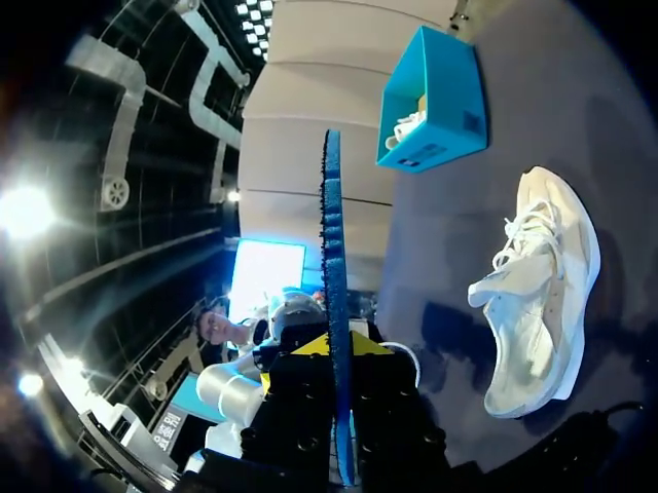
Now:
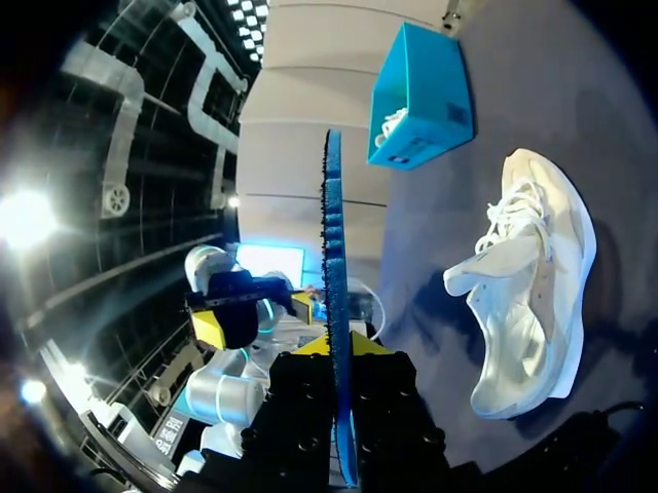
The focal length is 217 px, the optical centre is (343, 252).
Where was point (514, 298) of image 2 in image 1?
[524, 307]
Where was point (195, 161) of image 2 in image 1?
[196, 155]
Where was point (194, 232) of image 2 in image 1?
[193, 226]
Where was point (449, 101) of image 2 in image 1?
[466, 109]
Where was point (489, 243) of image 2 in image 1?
[505, 258]
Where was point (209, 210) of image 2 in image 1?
[208, 204]
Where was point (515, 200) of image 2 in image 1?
[530, 218]
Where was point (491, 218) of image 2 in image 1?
[509, 234]
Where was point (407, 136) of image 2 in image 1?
[421, 141]
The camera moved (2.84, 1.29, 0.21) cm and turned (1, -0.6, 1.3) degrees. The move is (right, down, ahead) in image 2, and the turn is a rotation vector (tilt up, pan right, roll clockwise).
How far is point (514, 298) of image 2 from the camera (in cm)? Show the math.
Same point in image 1: (524, 307)
Lens distortion: too large to triangulate
Depth ≈ 16.4 cm
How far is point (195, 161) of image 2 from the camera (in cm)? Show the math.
Same point in image 1: (196, 155)
Lens distortion: too large to triangulate
Depth ≈ 433.8 cm
